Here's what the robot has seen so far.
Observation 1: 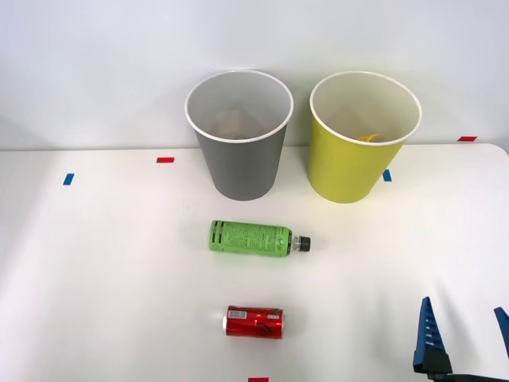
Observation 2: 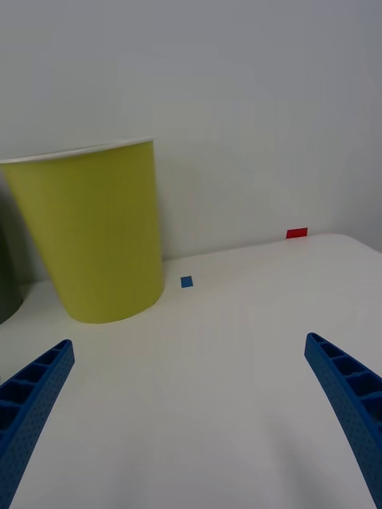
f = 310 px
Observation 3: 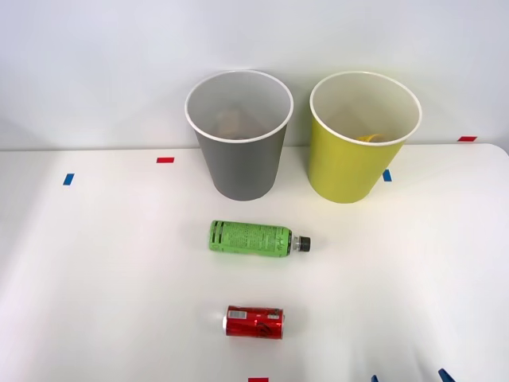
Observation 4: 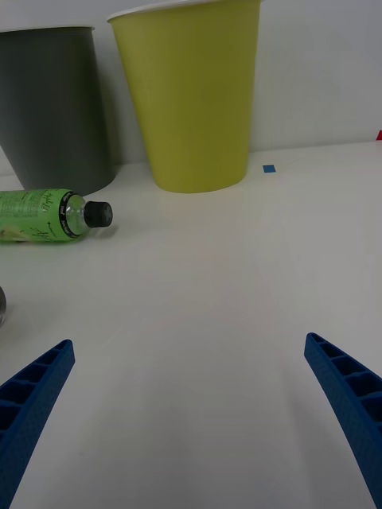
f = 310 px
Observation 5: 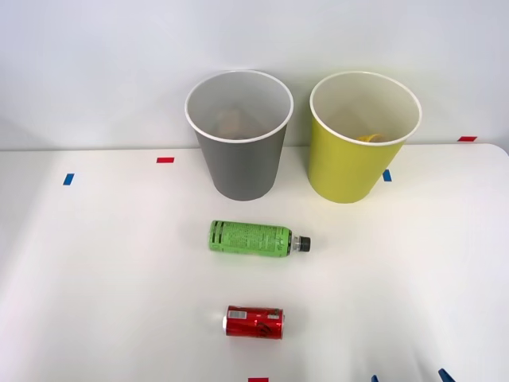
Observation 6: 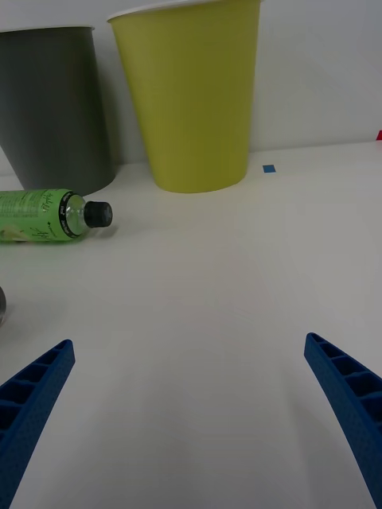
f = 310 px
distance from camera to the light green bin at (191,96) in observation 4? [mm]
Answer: 390
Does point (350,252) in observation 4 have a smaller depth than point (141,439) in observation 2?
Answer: No
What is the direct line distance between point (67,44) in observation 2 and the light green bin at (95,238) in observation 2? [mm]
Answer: 313
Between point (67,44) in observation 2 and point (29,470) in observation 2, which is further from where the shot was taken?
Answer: point (67,44) in observation 2
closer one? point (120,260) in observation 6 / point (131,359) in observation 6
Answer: point (131,359) in observation 6
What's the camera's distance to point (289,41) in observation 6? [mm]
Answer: 506
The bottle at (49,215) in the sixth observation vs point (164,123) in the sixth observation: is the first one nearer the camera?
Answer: Yes
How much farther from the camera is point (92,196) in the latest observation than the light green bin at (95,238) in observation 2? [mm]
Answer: 133
